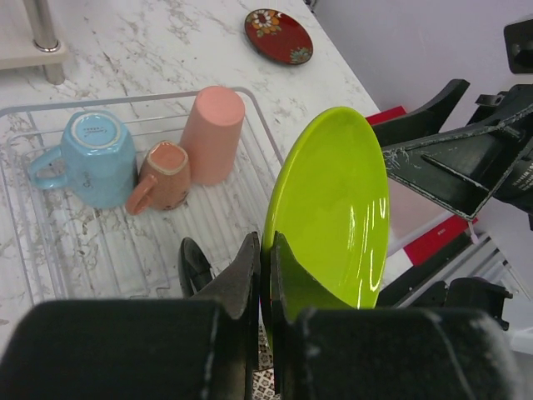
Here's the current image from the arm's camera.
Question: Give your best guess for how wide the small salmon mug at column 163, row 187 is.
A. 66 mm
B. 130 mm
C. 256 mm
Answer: A

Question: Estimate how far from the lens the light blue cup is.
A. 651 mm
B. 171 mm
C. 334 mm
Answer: C

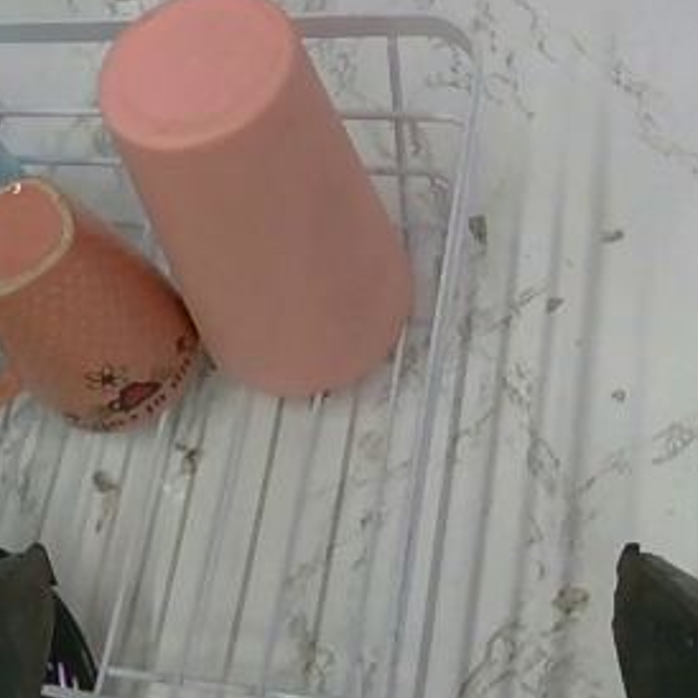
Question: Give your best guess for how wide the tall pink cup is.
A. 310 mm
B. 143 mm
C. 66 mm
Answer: C

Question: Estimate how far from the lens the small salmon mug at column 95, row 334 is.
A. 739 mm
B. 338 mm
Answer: B

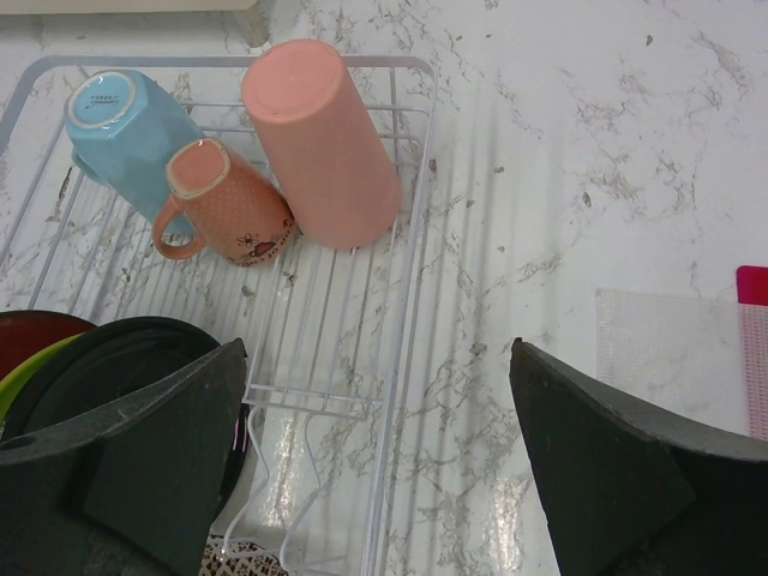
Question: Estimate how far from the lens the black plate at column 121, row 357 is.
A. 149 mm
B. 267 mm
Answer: B

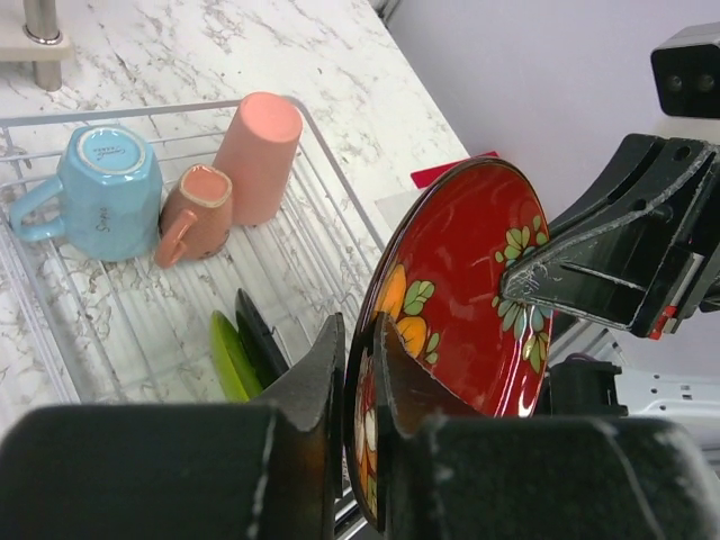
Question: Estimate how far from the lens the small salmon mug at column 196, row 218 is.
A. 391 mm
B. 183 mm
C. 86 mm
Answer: A

